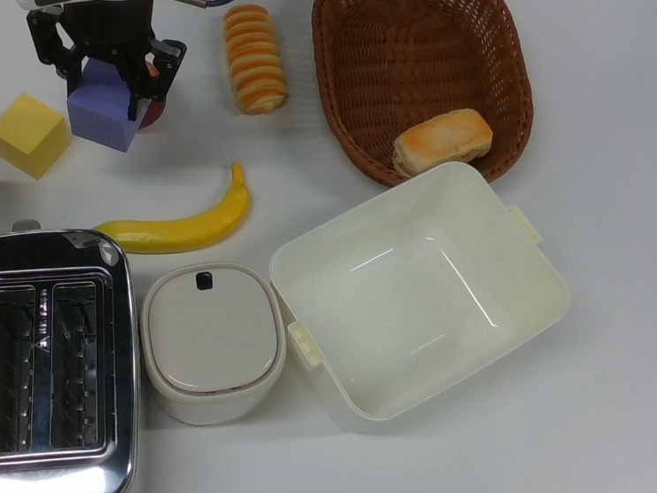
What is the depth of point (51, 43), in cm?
73.0
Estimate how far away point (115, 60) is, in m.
0.689
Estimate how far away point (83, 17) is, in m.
0.631
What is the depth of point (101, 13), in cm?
62.1
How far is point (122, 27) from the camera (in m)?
0.635
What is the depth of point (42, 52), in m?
0.720
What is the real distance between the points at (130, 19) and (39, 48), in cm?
12.3
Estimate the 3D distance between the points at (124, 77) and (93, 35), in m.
0.071
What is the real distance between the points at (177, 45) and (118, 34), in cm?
6.5
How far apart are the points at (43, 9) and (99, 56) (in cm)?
6.2
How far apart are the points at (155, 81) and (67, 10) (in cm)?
11.5
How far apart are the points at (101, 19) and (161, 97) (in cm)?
11.6
